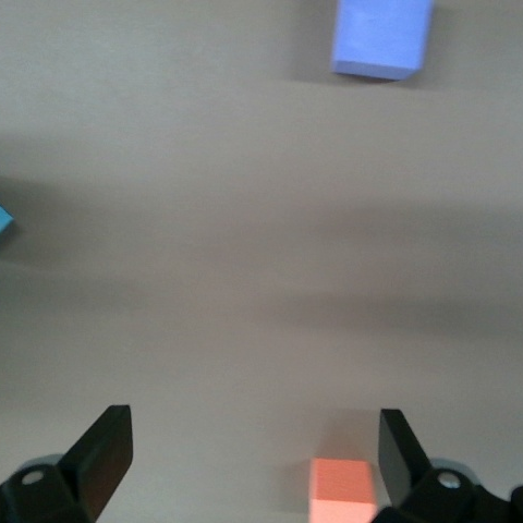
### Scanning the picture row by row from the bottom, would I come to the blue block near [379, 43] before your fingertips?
No.

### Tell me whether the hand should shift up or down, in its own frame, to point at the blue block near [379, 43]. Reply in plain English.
In the tool frame, pointing straight at the blue block near [379, 43] requires the gripper to move up.

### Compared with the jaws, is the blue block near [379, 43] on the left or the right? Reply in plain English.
Relative to the gripper, the blue block near [379, 43] is on the right.

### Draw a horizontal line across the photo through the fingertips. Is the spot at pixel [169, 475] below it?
Yes.

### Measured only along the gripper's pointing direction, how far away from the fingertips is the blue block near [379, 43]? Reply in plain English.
The fingertips would draw level with the blue block near [379, 43] after a forward move of 150 mm.

